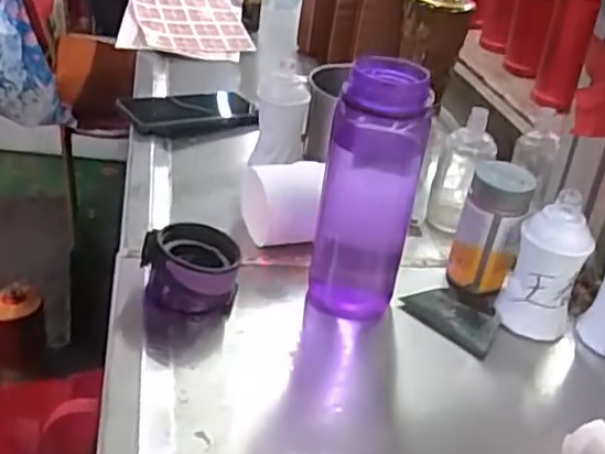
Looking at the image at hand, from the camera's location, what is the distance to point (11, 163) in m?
2.234

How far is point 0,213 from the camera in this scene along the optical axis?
1786 mm

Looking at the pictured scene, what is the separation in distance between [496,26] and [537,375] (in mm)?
852

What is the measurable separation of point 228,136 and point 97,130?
0.717m

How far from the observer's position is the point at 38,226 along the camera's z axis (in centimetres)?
163.6

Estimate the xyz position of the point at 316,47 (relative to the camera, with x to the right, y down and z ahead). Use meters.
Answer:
(0.024, -0.298, 1.165)

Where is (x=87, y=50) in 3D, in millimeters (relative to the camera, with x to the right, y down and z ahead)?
(-487, -402, 1609)

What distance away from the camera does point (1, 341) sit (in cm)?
127.4

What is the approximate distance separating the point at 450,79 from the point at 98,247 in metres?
1.298

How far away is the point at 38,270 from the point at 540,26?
1.136 m

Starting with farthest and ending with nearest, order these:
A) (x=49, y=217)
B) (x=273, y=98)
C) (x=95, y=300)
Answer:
(x=95, y=300) → (x=49, y=217) → (x=273, y=98)

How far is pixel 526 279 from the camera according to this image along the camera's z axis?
558 millimetres

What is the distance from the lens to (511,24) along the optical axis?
3.910ft

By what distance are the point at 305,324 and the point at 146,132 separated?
34.5 cm

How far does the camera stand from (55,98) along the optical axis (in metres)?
1.392

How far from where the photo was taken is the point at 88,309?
198.7cm

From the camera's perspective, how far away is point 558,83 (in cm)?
104.3

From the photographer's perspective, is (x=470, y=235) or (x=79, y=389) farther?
(x=79, y=389)

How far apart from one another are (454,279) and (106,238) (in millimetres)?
1545

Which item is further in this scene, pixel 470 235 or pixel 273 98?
pixel 273 98

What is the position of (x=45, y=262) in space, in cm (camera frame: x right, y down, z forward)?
(-55.9, 7.8, 156.1)

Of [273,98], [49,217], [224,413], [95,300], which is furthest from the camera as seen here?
[95,300]

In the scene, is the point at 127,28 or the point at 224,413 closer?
the point at 224,413
